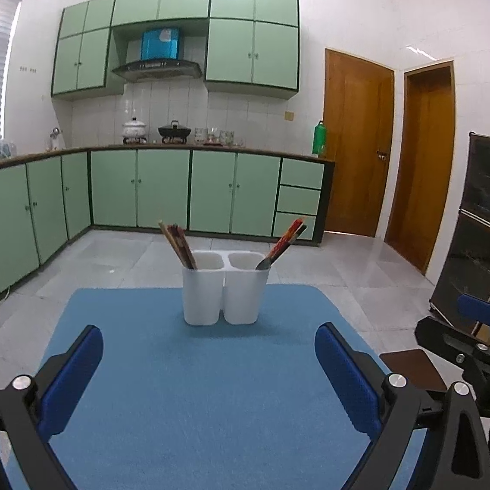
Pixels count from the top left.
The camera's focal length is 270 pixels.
Q: Distance from the white twin-cup plastic holder at [224, 282] to the range hood at [159, 68]? Use mm.
A: around 2151 mm
Q: Can I get the width of the white twin-cup plastic holder at [224, 282]? Use mm.
A: around 141 mm
